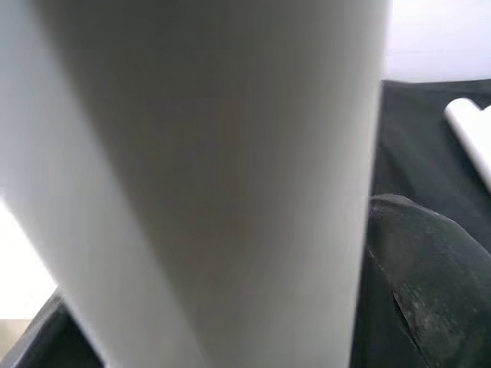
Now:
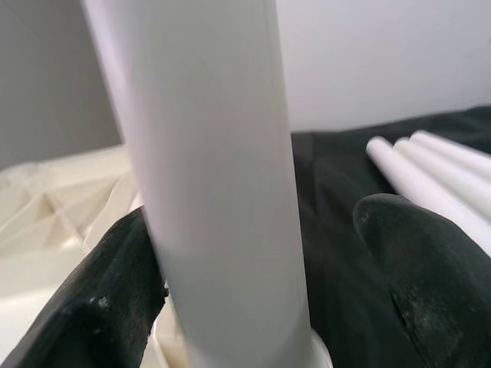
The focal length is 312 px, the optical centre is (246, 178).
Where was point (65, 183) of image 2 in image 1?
hidden
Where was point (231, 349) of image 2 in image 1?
out of view
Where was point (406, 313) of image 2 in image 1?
on the gripper
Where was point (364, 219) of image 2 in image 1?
on the gripper
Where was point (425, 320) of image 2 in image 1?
on the gripper
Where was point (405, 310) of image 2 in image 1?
on the gripper
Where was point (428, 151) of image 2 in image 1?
out of view
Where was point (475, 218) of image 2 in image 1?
out of view
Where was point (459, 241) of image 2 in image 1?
on the gripper
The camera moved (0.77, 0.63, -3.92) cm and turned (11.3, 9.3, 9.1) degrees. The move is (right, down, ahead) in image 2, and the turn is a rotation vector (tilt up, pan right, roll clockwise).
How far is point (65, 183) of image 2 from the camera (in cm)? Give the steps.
Match in image 1: hidden, so can't triangulate
Depth: about 39.6 cm
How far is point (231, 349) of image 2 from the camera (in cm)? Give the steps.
Match in image 1: out of view, so can't triangulate
Depth: about 7.8 cm
